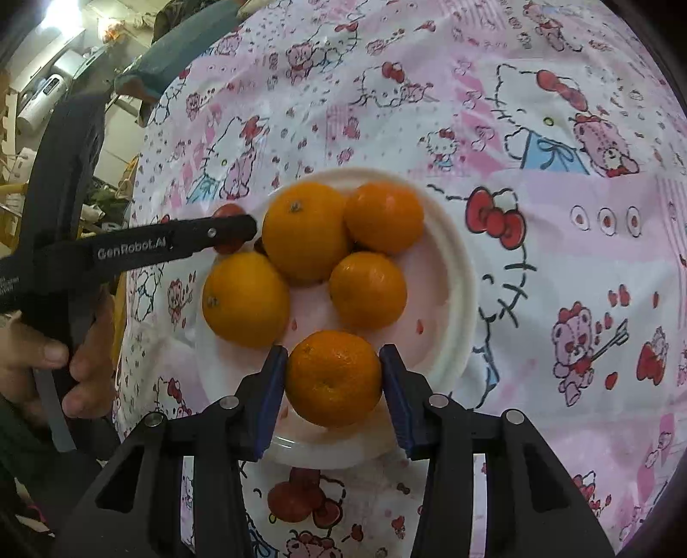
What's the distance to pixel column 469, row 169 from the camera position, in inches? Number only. 6
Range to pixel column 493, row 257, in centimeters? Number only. 13
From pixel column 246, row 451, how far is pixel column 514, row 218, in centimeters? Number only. 17
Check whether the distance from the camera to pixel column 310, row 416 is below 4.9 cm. No.
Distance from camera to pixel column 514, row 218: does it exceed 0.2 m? No.
